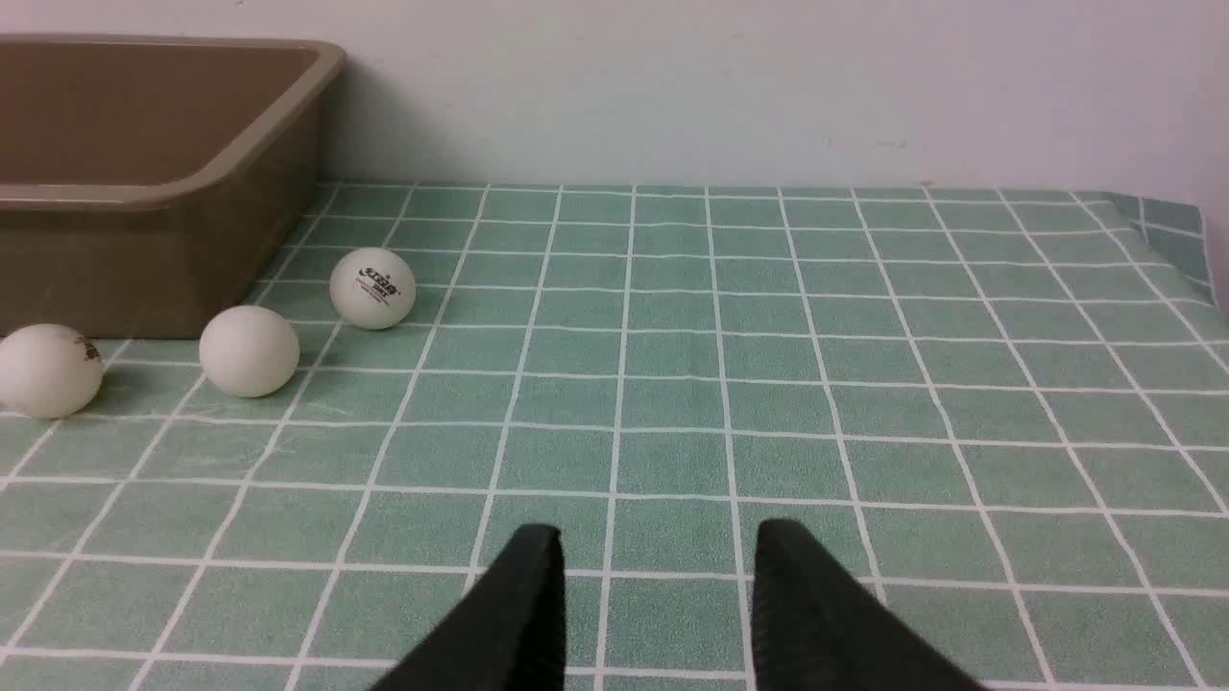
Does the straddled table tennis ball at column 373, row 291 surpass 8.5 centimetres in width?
no
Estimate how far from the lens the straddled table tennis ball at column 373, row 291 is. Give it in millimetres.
413 millimetres
